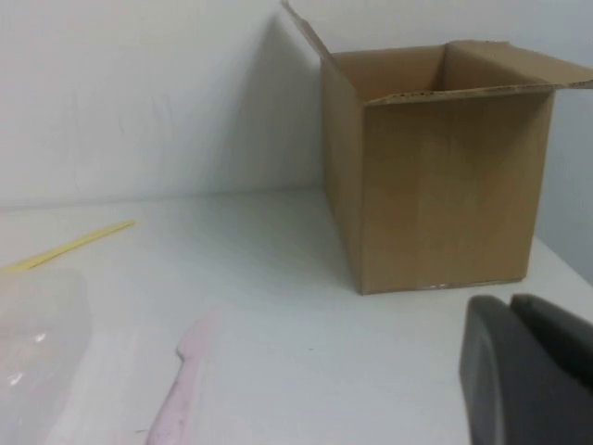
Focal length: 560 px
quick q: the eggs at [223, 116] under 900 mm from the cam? I can't see the eggs here.
Depth reading at the open cardboard box at [445, 176]? Roughly 464 mm.
